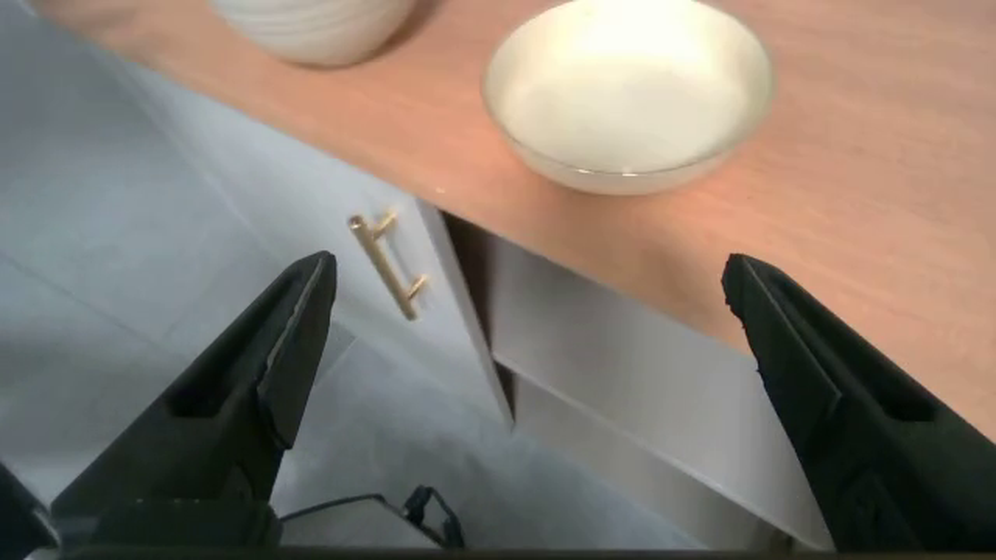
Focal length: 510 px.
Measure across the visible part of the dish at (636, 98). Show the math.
Real span: about 13.4 cm
Opposite edges: (484, 98), (771, 98)
Span in pixels = 771 - 484 = 287 px
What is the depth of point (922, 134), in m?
0.240
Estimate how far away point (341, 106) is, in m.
0.285
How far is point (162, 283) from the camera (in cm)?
68.5
